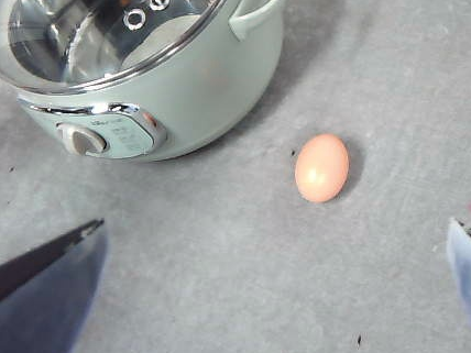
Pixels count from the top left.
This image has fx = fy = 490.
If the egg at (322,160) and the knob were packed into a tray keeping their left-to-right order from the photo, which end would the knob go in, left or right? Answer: Left.
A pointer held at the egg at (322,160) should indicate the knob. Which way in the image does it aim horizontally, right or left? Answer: Left.
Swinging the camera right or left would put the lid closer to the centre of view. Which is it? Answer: Left.
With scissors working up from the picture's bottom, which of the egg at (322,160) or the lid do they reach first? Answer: The egg.
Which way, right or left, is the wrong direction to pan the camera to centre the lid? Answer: Right.
